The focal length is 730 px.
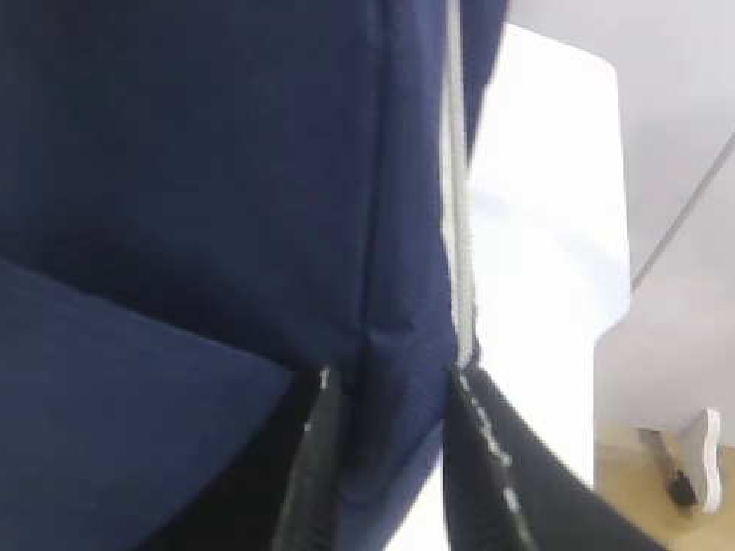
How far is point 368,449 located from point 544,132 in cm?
47.7

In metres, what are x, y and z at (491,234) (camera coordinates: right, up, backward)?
(0.072, 0.024, -0.426)

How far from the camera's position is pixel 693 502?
4.315ft

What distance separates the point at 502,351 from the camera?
35.6 centimetres

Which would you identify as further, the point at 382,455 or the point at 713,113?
the point at 713,113

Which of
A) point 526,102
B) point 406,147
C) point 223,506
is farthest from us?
point 526,102

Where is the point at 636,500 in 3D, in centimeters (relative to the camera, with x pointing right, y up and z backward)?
(46.7, -38.9, -130.7)

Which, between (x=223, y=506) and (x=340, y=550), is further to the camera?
(x=340, y=550)

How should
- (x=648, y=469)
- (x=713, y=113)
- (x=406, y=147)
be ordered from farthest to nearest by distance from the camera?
(x=648, y=469) > (x=713, y=113) > (x=406, y=147)

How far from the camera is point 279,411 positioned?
10.2 centimetres

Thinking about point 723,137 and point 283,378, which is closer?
point 283,378

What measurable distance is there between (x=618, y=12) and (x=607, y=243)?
1.637 feet

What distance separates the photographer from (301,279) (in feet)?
0.361

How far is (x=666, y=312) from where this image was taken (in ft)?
3.796

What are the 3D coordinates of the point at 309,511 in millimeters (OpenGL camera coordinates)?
(-7, -27, -86)

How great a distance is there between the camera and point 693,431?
4.383 feet

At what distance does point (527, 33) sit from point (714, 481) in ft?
3.071

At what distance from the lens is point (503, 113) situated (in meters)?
0.555

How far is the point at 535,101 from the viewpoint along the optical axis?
58.9 cm

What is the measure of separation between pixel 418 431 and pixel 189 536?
1.71 inches

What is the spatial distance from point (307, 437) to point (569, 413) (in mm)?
267

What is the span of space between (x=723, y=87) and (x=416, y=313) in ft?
3.026

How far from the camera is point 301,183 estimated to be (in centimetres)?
10.7
